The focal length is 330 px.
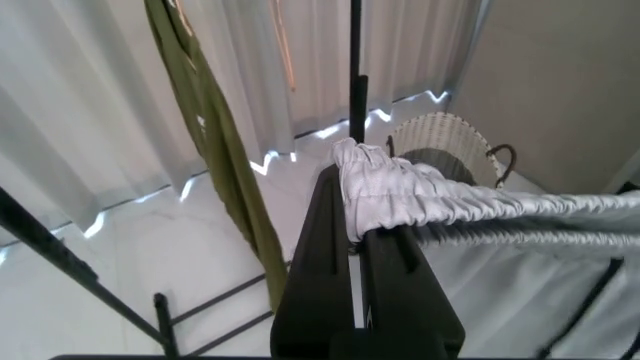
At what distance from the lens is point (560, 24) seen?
1.183 metres

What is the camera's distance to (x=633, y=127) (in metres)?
1.112

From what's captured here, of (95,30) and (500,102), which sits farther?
(500,102)

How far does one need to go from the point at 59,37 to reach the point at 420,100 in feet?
5.622

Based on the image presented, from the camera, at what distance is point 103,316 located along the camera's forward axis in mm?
1144

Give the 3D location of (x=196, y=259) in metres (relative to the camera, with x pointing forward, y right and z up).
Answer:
(1.288, -0.482, -0.308)

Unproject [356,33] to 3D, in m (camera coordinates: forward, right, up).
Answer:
(0.677, 0.081, 0.311)

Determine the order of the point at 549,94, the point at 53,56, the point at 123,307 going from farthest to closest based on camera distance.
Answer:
1. the point at 549,94
2. the point at 53,56
3. the point at 123,307

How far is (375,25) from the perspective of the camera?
148.4 centimetres

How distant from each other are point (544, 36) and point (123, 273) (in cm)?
187.9

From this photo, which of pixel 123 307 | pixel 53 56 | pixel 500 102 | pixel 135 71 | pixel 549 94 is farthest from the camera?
pixel 500 102

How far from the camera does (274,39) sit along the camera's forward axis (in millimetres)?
1288

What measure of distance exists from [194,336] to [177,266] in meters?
0.297

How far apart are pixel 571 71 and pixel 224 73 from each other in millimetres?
1330

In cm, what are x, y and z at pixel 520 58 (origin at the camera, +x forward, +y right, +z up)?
(134.7, 84.8, 51.8)

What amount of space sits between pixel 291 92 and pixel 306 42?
24.0 centimetres

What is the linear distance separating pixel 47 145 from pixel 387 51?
1.495 m

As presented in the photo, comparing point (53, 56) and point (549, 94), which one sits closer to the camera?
point (53, 56)

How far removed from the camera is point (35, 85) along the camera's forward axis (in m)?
1.037

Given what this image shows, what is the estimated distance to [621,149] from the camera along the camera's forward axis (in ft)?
3.810

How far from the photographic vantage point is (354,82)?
747mm

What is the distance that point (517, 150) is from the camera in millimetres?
1505

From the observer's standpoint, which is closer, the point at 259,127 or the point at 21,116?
the point at 21,116
